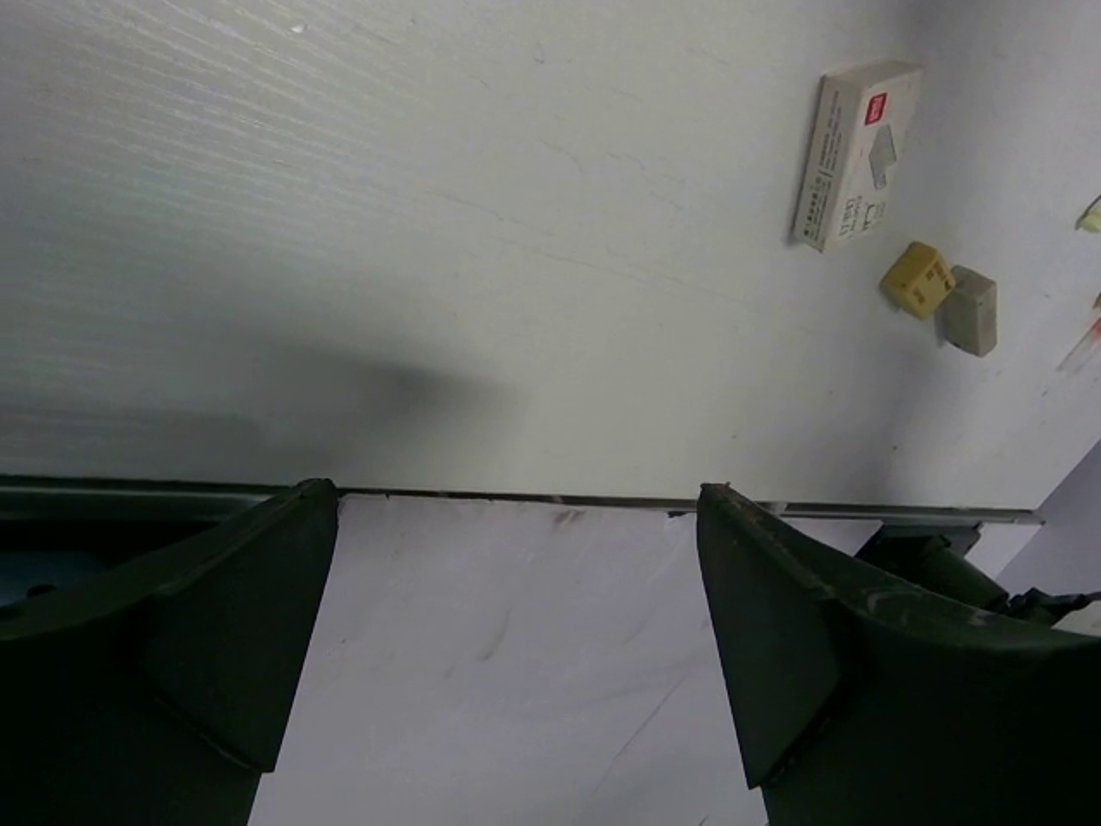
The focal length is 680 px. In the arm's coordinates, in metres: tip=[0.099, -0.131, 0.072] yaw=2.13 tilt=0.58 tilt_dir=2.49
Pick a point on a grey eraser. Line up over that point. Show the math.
Grey eraser: at (969, 310)
Spot straight below the gripper: (404, 357)
Offset right in the picture ≈ 0.265 m
Offset up in the picture ≈ -0.054 m, ignoring height (the point only appears above the landing spot because of the viewpoint)
Picture right, in the arm's axes = (cos(yaw), sin(yaw)) = (cos(2.13), sin(2.13)) = (-0.531, 0.848)
Picture up, in the arm's axes = (-sin(yaw), cos(yaw)) = (-0.848, -0.531)
Move = offset right × picture right + offset up × picture up = 0.265 × (-0.531, 0.848) + (-0.054) × (-0.848, -0.531) = (-0.095, 0.253) m
Goal = tip + move = (0.099, -0.131) + (-0.095, 0.253) = (0.004, 0.122) m
Length of the move = √((-0.095)² + 0.253²) = 0.270 m
Lined up to begin with (within 0.02 m)? 0.270 ≥ 0.02, so no
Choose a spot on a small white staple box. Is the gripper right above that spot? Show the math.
Small white staple box: at (869, 102)
Spot straight below the gripper: (404, 357)
Offset right in the picture ≈ 0.150 m
Offset up in the picture ≈ 0.053 m
Picture right, in the arm's axes = (cos(yaw), sin(yaw)) = (cos(2.13), sin(2.13)) = (-0.531, 0.848)
Picture up, in the arm's axes = (-sin(yaw), cos(yaw)) = (-0.848, -0.531)
Move = offset right × picture right + offset up × picture up = 0.150 × (-0.531, 0.848) + 0.053 × (-0.848, -0.531) = (-0.125, 0.099) m
Goal = tip + move = (0.099, -0.131) + (-0.125, 0.099) = (-0.026, -0.032) m
Length of the move = √((-0.125)² + 0.099²) = 0.159 m
Lined up (within 0.02 m)? 0.159 ≥ 0.02, so no
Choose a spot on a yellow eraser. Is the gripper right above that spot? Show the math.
Yellow eraser: at (919, 283)
Spot straight below the gripper: (404, 357)
Offset right in the picture ≈ 0.221 m
Offset up in the picture ≈ -0.030 m, ignoring height (the point only appears above the landing spot because of the viewpoint)
Picture right, in the arm's axes = (cos(yaw), sin(yaw)) = (cos(2.13), sin(2.13)) = (-0.531, 0.848)
Picture up, in the arm's axes = (-sin(yaw), cos(yaw)) = (-0.848, -0.531)
Move = offset right × picture right + offset up × picture up = 0.221 × (-0.531, 0.848) + (-0.030) × (-0.848, -0.531) = (-0.092, 0.203) m
Goal = tip + move = (0.099, -0.131) + (-0.092, 0.203) = (0.007, 0.072) m
Length of the move = √((-0.092)² + 0.203²) = 0.223 m
Lined up (within 0.02 m)? 0.223 ≥ 0.02, so no
